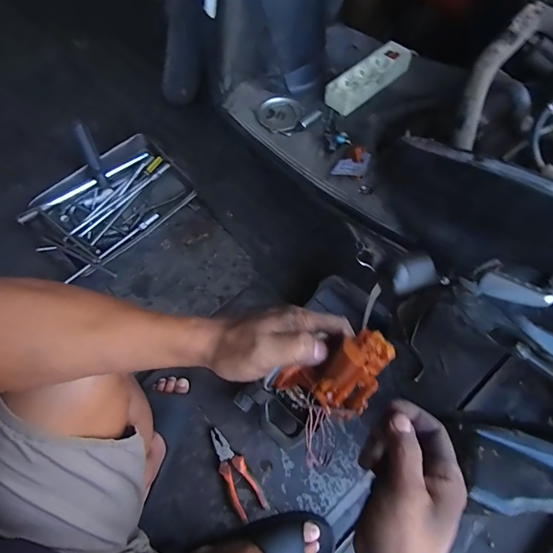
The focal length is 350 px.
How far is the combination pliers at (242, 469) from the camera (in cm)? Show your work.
Edge pixels: (212, 427), (246, 522)
True size across the line of sight: about 19.6 cm
Size in pixels = sqrt((246 - 212)^2 + (522 - 427)^2) = 101 px
Distance = focal length * true size / size in pixels = 350 * 19.6 / 101 = 67.9 cm
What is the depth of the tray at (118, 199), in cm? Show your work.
Edge pixels: (44, 251), (163, 151)
True size across the line of sight: about 37.4 cm
Size in pixels = sqrt((163 - 44)^2 + (251 - 151)^2) = 155 px
Distance = focal length * true size / size in pixels = 350 * 37.4 / 155 = 84.5 cm
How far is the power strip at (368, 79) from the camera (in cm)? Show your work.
Edge pixels: (328, 106), (407, 48)
True size across the line of sight: about 19.1 cm
Size in pixels = sqrt((407 - 328)^2 + (106 - 48)^2) = 98 px
Distance = focal length * true size / size in pixels = 350 * 19.1 / 98 = 68.2 cm
